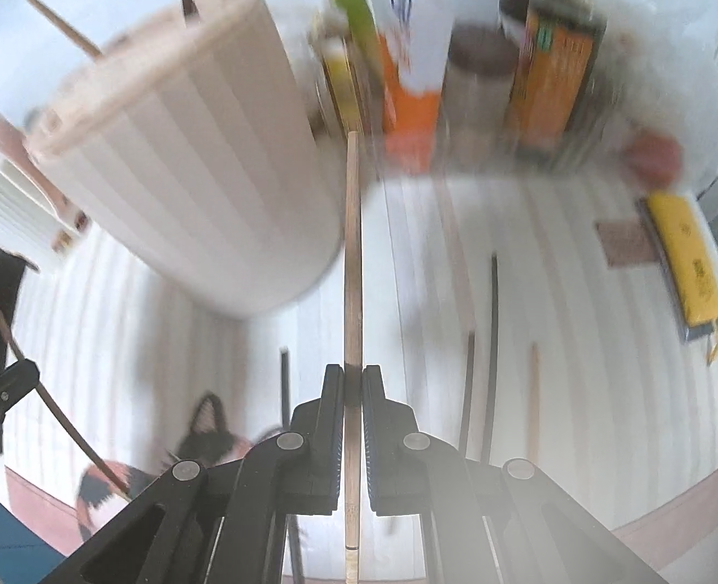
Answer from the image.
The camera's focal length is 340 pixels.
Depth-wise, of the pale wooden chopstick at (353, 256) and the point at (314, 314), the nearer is the pale wooden chopstick at (353, 256).
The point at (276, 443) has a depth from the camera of three inches.
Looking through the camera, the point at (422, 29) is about seven inches away.
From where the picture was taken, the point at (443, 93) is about nine inches away.
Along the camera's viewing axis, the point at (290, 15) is nine inches out.
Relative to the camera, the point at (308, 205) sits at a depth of nine inches.
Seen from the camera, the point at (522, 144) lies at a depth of eleven inches.
